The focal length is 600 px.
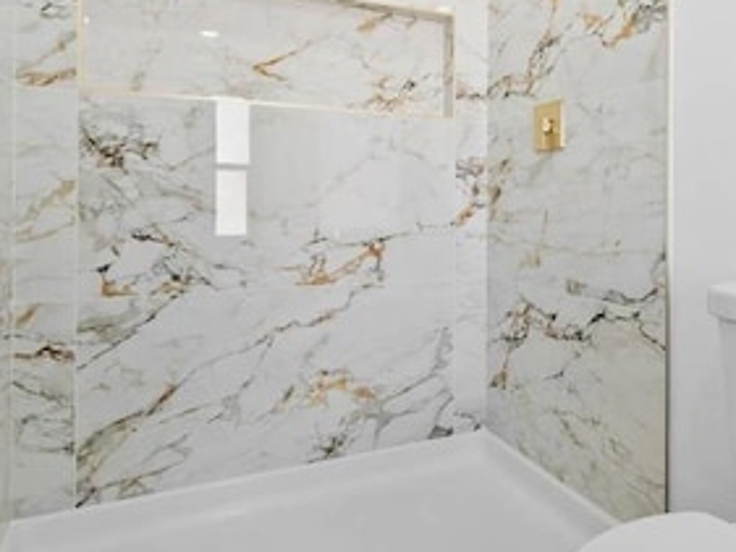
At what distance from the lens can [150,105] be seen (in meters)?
1.59

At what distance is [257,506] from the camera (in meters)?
1.79

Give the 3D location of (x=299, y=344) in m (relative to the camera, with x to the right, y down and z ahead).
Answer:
(-0.17, 0.18, 1.81)

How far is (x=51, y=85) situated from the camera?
1534 millimetres

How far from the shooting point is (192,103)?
1.61m

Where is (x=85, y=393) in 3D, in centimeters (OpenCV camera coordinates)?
(-68, 27, 167)

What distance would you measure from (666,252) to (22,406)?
1559 mm

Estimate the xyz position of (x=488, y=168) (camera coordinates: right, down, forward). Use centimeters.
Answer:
(41, -36, 190)

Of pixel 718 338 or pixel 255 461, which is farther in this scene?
pixel 255 461

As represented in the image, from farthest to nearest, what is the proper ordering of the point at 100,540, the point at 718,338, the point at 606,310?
the point at 100,540 > the point at 606,310 > the point at 718,338

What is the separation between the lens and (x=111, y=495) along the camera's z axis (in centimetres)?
172

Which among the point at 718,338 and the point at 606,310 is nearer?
the point at 718,338

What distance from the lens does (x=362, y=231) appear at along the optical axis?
1819 millimetres

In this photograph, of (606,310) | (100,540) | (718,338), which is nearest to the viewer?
(718,338)

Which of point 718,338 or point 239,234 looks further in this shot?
point 239,234

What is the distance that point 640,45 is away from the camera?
1.25m

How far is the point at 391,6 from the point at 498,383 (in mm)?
1238

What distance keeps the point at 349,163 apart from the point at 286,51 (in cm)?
38

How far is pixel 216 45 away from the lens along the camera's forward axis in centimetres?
168

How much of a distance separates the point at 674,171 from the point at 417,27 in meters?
0.99

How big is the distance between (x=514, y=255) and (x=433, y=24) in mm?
796

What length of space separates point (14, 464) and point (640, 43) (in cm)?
180

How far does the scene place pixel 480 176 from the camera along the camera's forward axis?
1.90 metres
